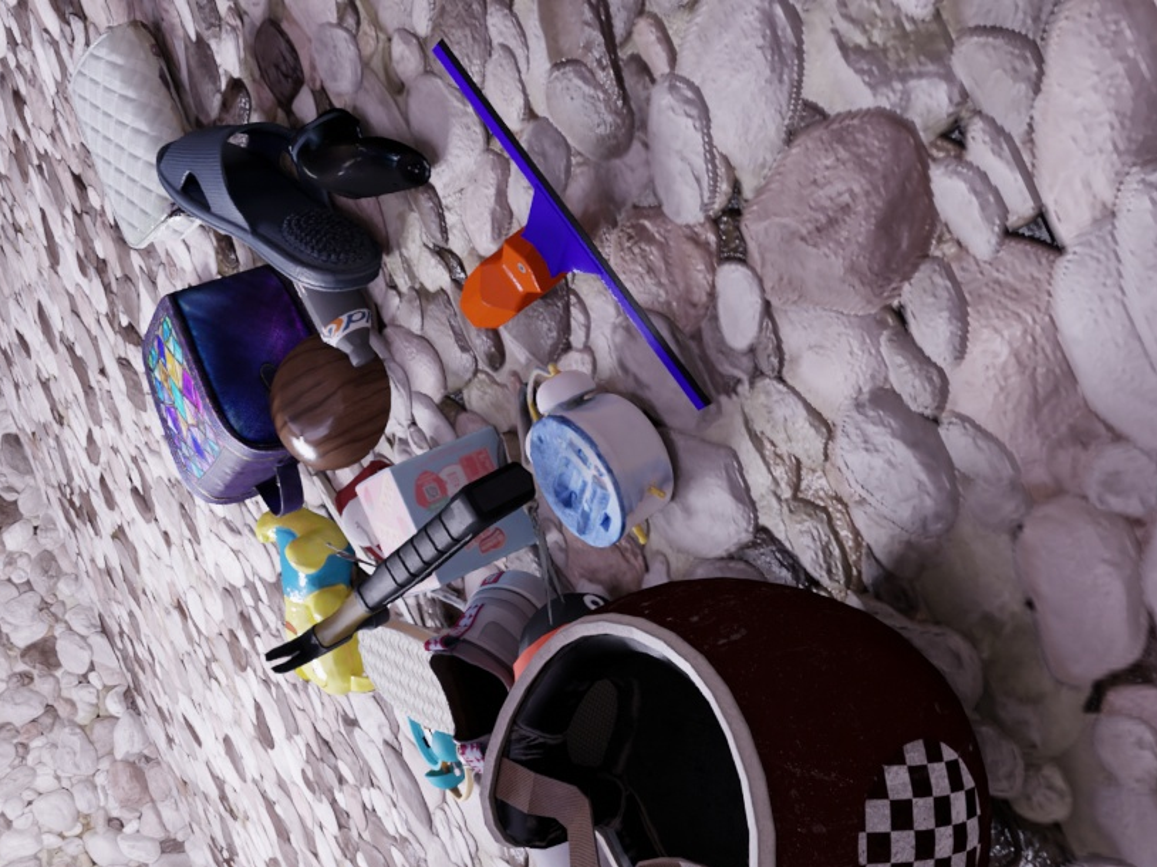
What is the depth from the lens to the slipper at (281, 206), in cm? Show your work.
Edge pixels: (163, 146), (376, 278)
Real span across the view: about 20.0 cm
Span in pixels = sqrt((376 - 163)^2 + (278 - 146)^2) = 251 px
Focal length: about 1300 px
Depth = focal length * real span / span in pixels = 1300 * 20.0 / 251 = 103.6 cm
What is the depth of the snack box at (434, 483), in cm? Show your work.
Edge pixels: (342, 527), (510, 461)
Real span across the view: about 13.5 cm
Span in pixels = sqrt((510 - 342)^2 + (527 - 461)^2) = 180 px
Depth = focal length * real span / span in pixels = 1300 * 13.5 / 180 = 97.5 cm
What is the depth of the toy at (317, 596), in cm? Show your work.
Edge pixels: (295, 510), (348, 694)
Real span across the view: about 19.7 cm
Span in pixels = sqrt((348 - 295)^2 + (694 - 510)^2) = 191 px
Depth = focal length * real span / span in pixels = 1300 * 19.7 / 191 = 134.1 cm
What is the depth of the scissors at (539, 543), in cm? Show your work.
Edge pixels: (535, 369), (549, 622)
Real span across the view: about 17.3 cm
Span in pixels = sqrt((549 - 535)^2 + (622 - 369)^2) = 253 px
Depth = focal length * real span / span in pixels = 1300 * 17.3 / 253 = 88.9 cm
